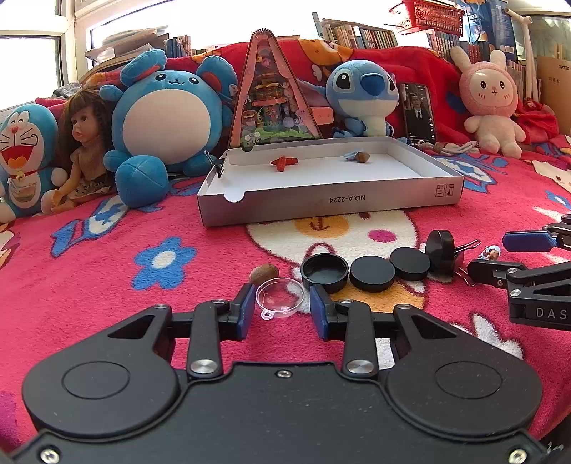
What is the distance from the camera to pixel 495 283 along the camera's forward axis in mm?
141

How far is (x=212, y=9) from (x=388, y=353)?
0.883 m

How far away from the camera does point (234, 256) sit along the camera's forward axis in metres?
0.225

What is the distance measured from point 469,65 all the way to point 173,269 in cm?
77.3

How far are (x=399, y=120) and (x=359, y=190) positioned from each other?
15.21 inches

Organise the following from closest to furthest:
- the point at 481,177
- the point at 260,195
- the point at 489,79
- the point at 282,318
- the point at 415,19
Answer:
the point at 282,318, the point at 260,195, the point at 481,177, the point at 489,79, the point at 415,19

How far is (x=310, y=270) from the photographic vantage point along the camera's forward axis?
0.187 meters

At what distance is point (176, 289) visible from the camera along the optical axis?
0.191 m

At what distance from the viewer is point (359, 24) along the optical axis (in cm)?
50.8

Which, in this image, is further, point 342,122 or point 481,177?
point 342,122

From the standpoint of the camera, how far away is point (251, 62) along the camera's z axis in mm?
387

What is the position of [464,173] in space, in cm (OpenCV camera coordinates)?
(29.3, -8.2, 35.4)

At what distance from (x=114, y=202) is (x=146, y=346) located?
0.379 metres

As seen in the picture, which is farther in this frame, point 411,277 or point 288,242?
point 288,242

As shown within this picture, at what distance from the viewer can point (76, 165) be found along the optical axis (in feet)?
1.290

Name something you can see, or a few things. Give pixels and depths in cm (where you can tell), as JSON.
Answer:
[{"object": "doll", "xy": [86, 150], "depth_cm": 38.3}, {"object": "brown nut", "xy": [263, 273], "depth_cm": 18.2}, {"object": "white shallow box", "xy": [332, 203], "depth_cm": 26.1}, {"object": "triangular miniature house", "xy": [273, 93], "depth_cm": 43.1}, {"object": "clear plastic dome lid", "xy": [279, 296]}]

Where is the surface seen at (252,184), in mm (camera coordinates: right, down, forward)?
(-42, -55, 363)

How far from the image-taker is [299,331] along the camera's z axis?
0.152m
